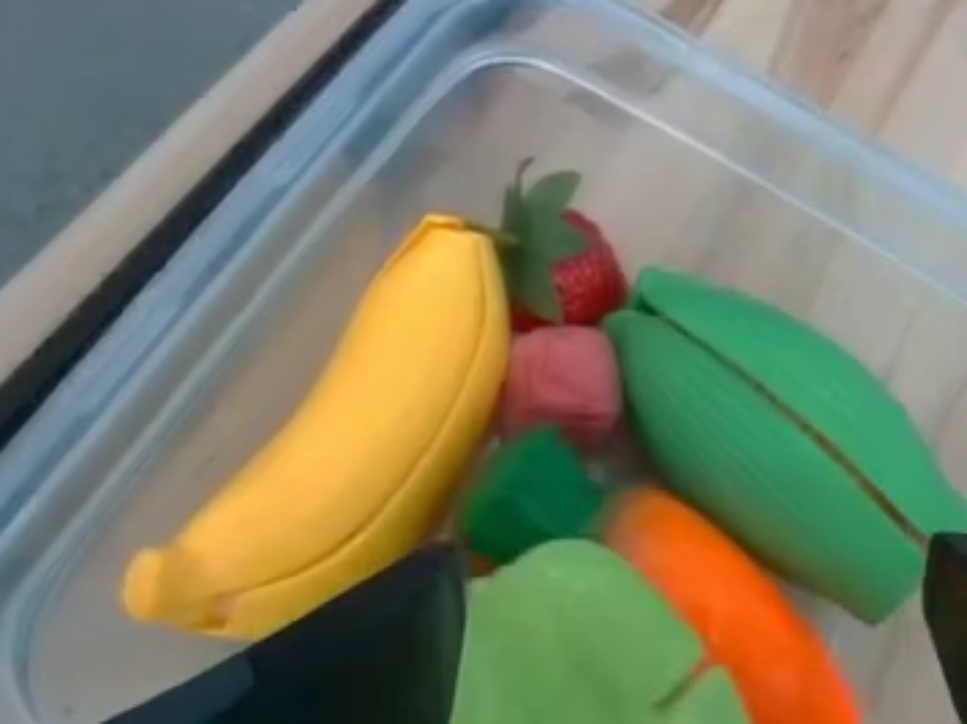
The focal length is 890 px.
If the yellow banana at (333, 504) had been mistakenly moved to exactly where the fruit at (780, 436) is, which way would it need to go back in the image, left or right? left
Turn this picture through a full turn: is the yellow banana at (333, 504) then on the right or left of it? left
